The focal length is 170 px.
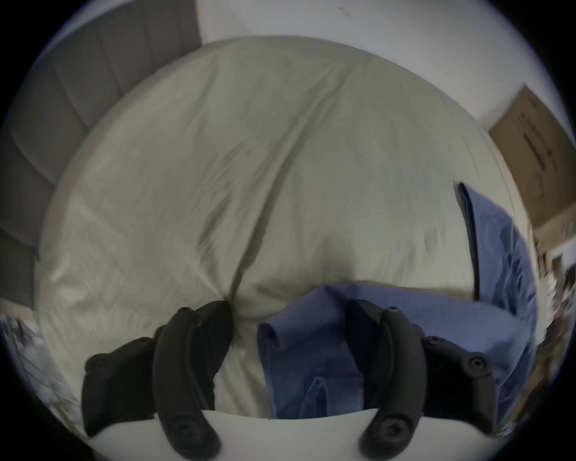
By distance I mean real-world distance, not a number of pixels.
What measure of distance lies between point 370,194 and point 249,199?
83 mm

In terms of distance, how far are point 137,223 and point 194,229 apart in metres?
0.054

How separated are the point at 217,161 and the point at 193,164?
0.80 inches

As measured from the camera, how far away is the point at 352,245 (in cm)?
10.3

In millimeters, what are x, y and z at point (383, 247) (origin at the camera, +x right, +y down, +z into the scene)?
(64, 11, 103)

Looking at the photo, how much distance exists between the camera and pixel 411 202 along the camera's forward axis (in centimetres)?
10.9

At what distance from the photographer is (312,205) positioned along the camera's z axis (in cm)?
10.7

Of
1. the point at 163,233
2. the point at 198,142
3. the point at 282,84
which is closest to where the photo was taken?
the point at 163,233

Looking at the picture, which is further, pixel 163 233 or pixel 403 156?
pixel 403 156

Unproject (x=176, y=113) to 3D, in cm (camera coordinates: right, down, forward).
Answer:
(-12.5, -13.2, 13.4)

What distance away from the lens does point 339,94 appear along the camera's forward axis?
0.151 metres

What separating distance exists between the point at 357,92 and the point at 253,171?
18.5 centimetres

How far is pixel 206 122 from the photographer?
0.127m

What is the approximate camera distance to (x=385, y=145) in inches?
4.98

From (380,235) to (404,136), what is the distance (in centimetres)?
12.4

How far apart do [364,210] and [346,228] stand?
0.019 metres

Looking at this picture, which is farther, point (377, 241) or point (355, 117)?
point (355, 117)

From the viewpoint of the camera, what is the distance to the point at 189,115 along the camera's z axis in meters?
0.132

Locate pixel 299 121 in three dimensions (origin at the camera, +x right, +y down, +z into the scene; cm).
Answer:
(1.0, -9.6, 12.8)

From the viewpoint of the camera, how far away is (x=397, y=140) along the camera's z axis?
131 mm

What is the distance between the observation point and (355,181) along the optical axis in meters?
0.111

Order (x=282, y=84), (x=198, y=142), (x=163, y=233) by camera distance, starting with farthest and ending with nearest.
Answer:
1. (x=282, y=84)
2. (x=198, y=142)
3. (x=163, y=233)
